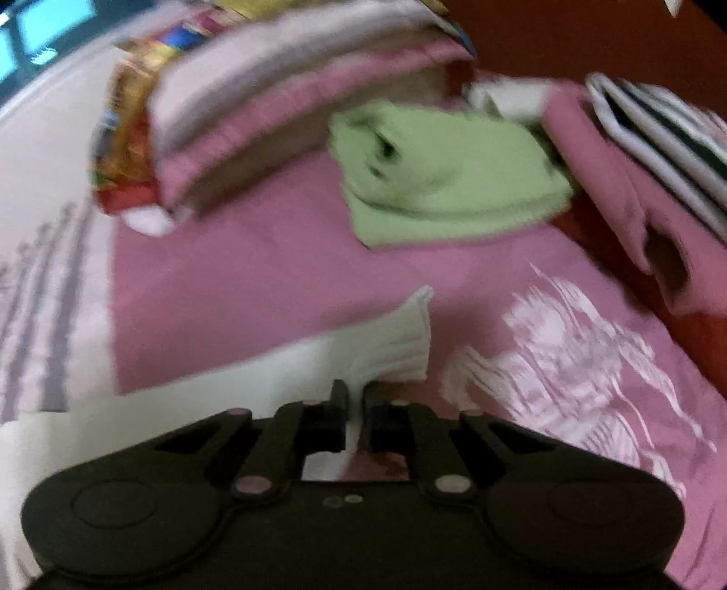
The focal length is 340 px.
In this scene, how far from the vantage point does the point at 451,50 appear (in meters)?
0.347

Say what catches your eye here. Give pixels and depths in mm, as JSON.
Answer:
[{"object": "folded green garment", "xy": [445, 181], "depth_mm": 227}]

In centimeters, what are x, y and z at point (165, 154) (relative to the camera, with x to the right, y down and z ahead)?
(-19.0, -15.2, 26.9)

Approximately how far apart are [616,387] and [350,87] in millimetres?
395

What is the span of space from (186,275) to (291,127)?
20.5 cm

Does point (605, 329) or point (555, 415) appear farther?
point (605, 329)

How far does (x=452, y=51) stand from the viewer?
0.348 m

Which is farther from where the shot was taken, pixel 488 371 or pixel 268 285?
pixel 268 285

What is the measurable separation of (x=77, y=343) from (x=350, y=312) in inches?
11.53

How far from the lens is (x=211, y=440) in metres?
0.071

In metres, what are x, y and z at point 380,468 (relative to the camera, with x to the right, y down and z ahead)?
(0.011, 0.075, 0.145)

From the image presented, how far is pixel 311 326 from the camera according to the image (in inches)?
8.45

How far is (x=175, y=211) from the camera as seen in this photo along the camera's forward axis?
0.299 meters

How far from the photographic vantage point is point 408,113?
23.1 centimetres

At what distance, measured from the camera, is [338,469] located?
147 millimetres

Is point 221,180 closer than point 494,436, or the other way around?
point 494,436

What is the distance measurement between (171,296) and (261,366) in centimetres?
13.6

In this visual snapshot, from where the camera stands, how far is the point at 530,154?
0.226 meters
